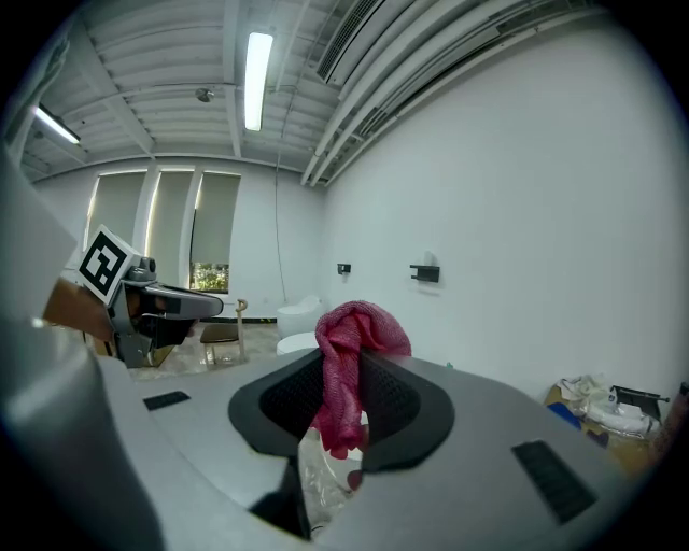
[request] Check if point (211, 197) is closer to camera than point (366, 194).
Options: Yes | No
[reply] No
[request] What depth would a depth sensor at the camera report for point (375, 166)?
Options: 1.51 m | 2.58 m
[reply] 1.51 m
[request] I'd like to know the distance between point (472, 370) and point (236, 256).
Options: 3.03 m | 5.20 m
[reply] 3.03 m
